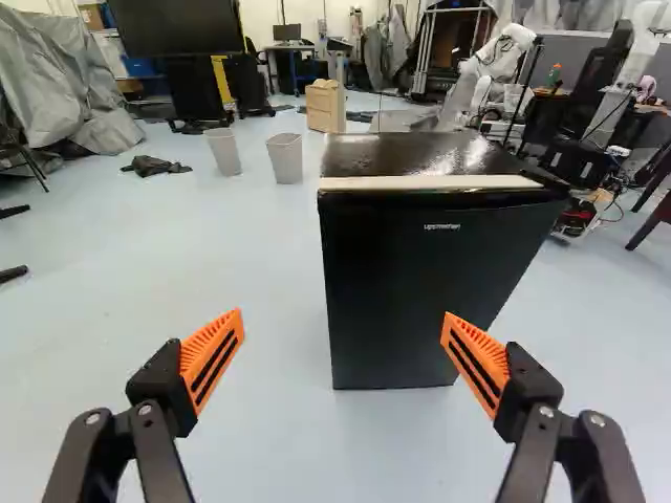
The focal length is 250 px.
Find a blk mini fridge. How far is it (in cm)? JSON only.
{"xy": [439, 284], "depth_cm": 59.2}
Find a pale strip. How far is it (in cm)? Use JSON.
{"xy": [429, 181], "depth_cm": 48.9}
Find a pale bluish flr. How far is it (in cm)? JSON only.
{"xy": [263, 430], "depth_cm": 83.8}
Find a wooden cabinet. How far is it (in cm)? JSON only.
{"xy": [322, 107], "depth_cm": 340.2}
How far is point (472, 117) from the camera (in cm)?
226.2
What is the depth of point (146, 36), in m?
2.839
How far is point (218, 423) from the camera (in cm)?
84.9
